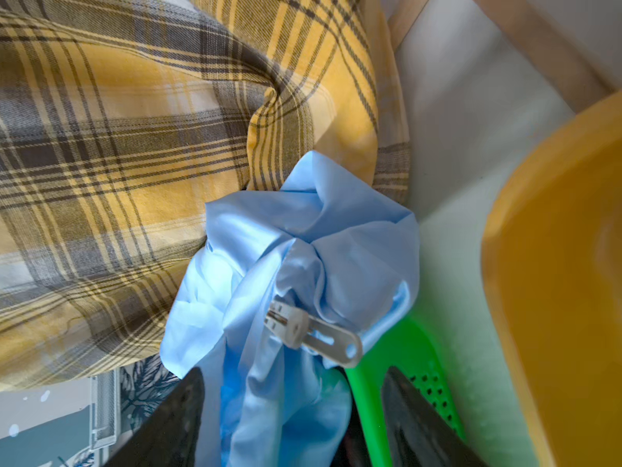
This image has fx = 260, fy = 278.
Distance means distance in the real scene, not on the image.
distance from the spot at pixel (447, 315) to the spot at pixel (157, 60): 0.283 meters
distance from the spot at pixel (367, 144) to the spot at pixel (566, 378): 0.141 meters
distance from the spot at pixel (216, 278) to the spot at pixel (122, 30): 0.191 meters
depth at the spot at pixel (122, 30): 0.178 meters
